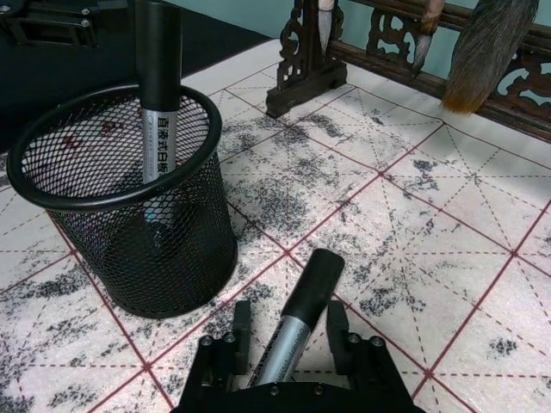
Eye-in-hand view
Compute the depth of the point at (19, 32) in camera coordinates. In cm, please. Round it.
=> 21cm
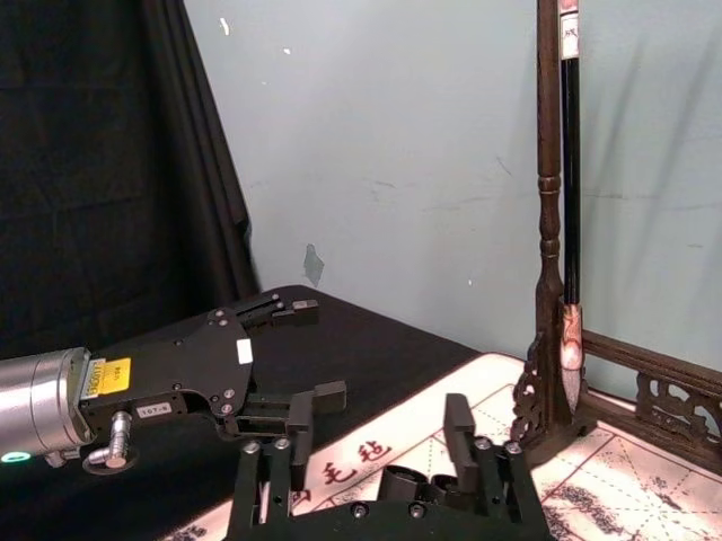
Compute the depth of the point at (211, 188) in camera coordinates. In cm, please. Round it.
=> 87cm
